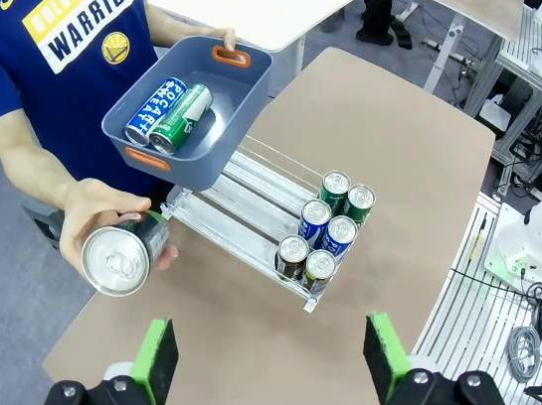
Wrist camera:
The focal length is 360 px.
Of the surface at (24, 117) and the surface at (78, 160), is the latter farther from the camera?

Yes

